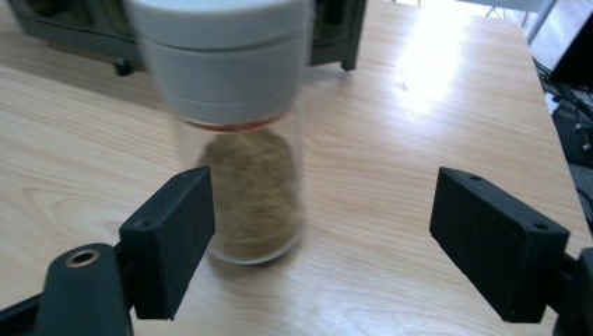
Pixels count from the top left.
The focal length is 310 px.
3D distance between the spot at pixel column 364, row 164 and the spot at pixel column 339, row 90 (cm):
8.2
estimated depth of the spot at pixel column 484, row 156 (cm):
19.0
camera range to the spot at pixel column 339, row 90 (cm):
23.8
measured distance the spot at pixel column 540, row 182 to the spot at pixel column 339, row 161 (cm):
11.8
